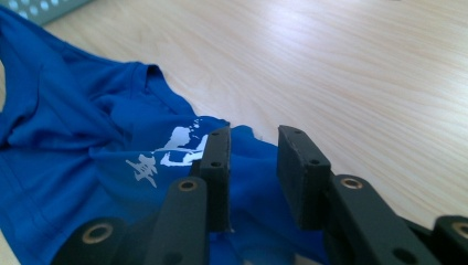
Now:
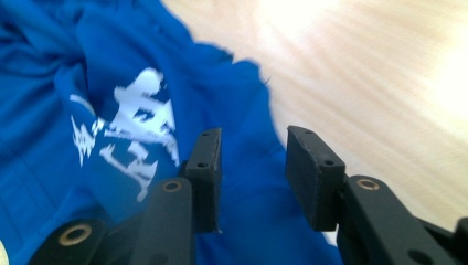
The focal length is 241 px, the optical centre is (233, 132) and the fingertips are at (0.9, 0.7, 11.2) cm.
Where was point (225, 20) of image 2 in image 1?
[219, 103]
